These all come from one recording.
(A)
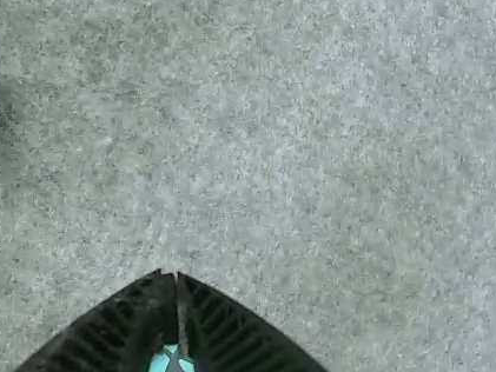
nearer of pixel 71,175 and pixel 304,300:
pixel 71,175
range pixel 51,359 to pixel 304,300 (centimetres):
26
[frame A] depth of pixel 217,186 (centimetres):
31
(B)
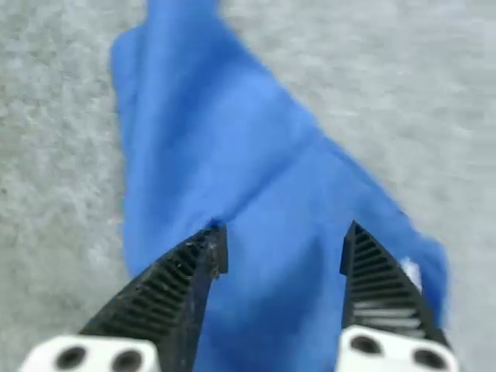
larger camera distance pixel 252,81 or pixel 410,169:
pixel 410,169
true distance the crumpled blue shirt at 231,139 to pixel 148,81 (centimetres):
4
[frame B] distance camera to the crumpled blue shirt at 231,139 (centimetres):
13
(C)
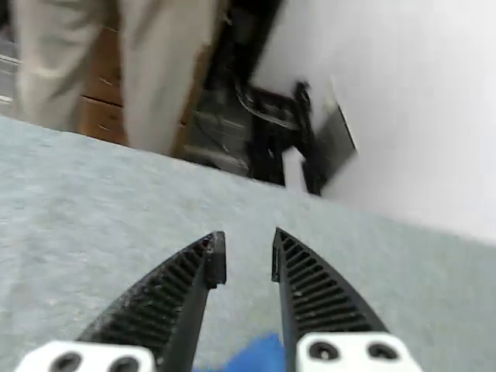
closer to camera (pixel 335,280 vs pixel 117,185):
pixel 335,280
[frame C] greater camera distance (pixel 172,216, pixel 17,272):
pixel 172,216
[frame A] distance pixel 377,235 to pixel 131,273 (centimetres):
16
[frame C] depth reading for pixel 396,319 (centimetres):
46
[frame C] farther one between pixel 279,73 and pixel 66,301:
pixel 279,73
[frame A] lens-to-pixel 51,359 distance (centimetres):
9
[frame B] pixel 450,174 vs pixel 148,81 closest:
pixel 148,81
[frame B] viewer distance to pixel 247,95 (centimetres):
13
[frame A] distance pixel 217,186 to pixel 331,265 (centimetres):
9
